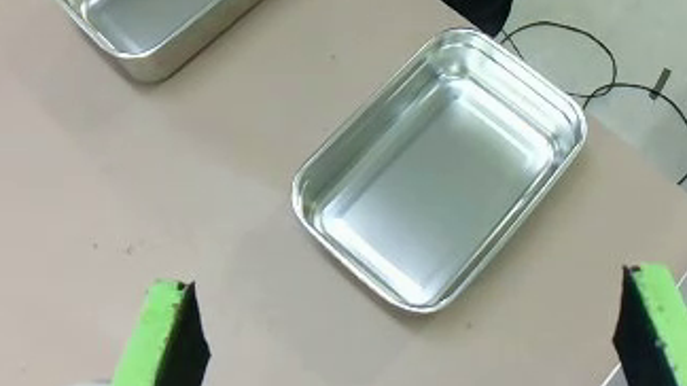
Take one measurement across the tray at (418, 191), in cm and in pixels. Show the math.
Physical size ≈ 18.6 cm
Opposite edges: (348, 266), (529, 67)
Size in the image = √((529 - 348)² + (266 - 67)²) = 269 px
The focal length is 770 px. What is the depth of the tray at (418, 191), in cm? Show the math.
Distance from the camera = focal length · physical size / size in the image = 770 · 18.6 / 269 = 53.2 cm
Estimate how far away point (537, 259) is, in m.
0.51
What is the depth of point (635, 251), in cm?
51.5
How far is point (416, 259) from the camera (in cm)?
51.5
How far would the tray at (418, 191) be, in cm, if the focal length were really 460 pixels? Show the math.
Distance from the camera = focal length · physical size / size in the image = 460 · 18.6 / 269 = 31.8 cm
